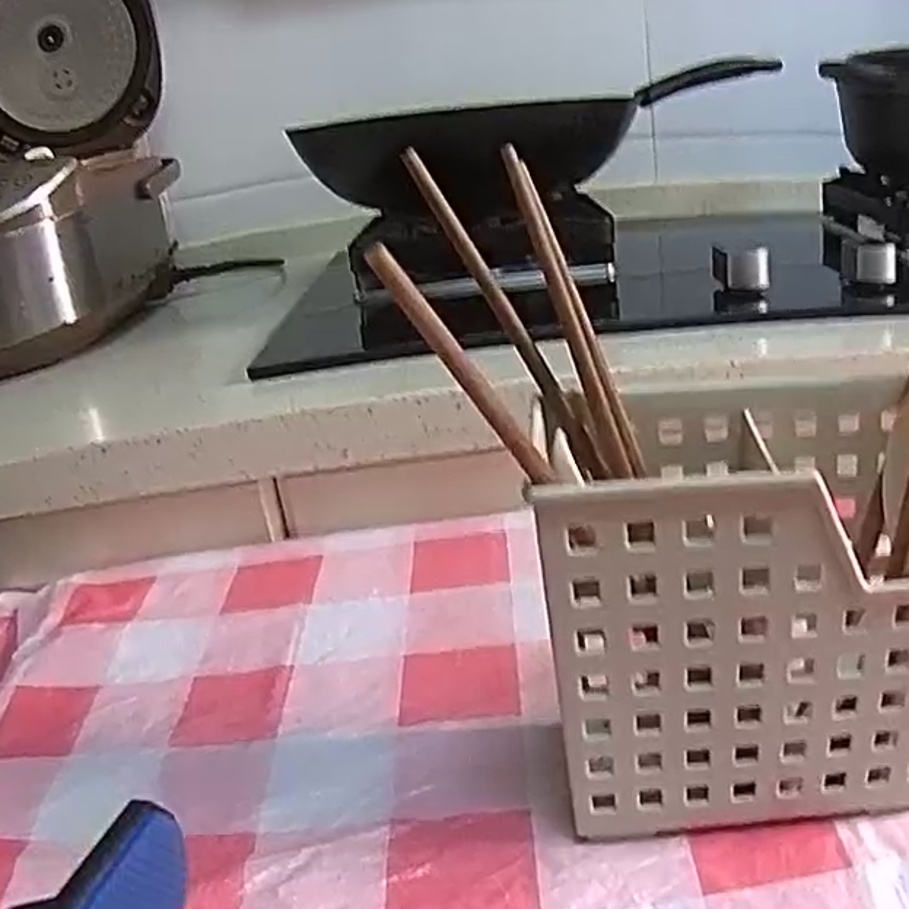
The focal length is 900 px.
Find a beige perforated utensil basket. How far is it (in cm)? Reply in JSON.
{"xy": [734, 674], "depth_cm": 28.5}
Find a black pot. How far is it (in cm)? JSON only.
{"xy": [896, 101], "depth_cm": 68.0}
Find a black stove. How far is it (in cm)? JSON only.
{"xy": [337, 324], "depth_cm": 64.2}
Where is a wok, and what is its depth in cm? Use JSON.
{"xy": [563, 140], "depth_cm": 65.7}
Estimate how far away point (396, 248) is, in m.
0.684
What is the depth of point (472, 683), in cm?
42.2
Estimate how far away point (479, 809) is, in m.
0.348
